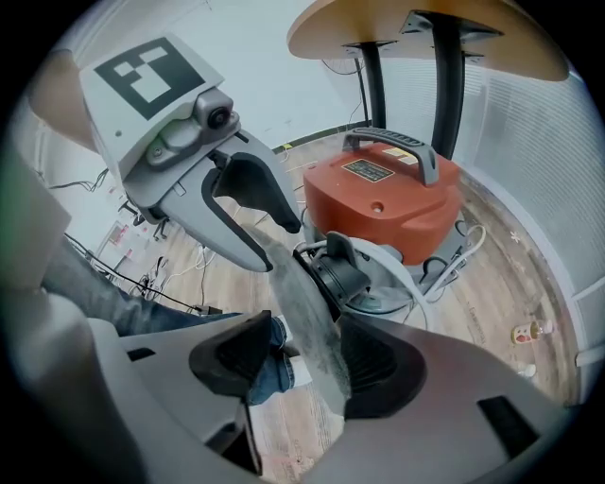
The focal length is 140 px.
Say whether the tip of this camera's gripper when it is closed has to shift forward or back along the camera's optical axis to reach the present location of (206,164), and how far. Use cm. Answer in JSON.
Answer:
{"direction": "back", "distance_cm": 2.2}

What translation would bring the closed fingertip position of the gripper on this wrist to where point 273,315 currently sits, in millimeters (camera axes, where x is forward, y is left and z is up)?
(428, 120, -239)

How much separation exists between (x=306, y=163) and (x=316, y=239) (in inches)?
47.23

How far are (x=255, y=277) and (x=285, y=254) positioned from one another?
21.81 inches

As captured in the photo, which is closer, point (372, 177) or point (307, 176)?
point (372, 177)

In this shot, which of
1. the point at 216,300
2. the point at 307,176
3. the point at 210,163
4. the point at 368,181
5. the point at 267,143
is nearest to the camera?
the point at 210,163

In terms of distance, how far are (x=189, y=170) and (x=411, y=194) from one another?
0.20 meters

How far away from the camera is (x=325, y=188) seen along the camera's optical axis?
15.3 centimetres

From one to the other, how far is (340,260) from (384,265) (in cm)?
4.4

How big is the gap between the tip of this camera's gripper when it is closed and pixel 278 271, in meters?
0.05

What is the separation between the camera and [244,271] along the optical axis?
679 millimetres

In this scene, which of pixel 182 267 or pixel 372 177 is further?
pixel 182 267

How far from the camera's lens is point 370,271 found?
14.6 centimetres

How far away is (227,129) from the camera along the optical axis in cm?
8.7

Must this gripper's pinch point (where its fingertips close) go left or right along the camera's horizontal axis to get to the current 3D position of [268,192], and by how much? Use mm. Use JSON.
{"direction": "left", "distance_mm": 27}

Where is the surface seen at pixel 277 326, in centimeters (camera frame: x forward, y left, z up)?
(44.9, 9.6, -29.0)

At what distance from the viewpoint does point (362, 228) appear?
133mm

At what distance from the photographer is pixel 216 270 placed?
0.74 m

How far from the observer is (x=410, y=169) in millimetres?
145

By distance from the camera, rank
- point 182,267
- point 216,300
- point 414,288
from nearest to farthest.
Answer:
point 414,288
point 216,300
point 182,267

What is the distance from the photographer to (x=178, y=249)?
3.380 ft

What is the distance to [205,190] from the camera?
83 millimetres

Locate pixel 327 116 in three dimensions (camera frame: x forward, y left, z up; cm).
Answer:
(136.6, -27.0, 152.0)

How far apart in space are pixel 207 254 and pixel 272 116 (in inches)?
62.51

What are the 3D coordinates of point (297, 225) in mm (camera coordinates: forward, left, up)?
(135, 7, 17)

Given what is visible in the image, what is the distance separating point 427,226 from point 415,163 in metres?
0.11
